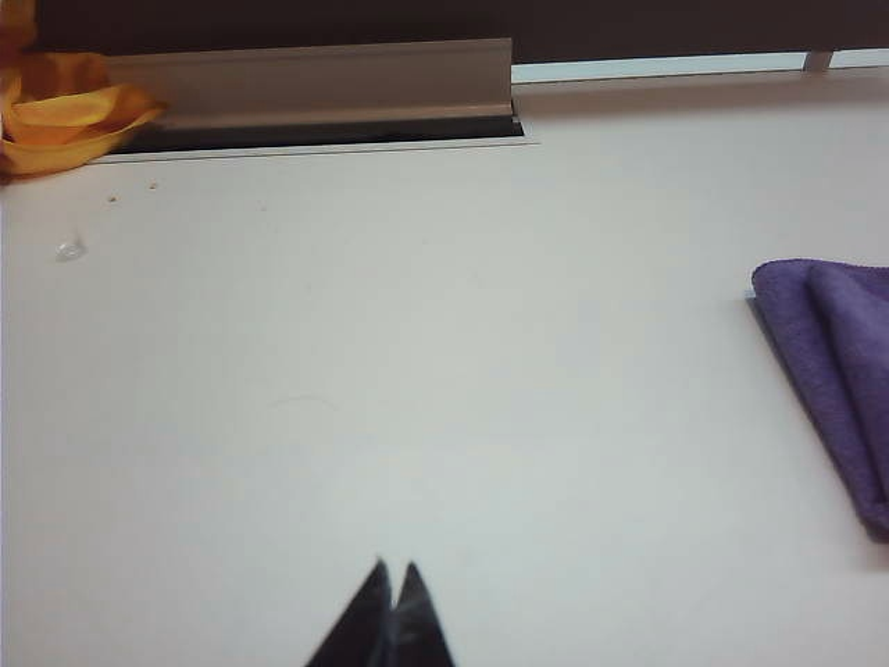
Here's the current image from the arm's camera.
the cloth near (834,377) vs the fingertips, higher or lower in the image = higher
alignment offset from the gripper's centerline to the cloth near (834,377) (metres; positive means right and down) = 0.17, 0.07
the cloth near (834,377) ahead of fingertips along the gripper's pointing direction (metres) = 0.17
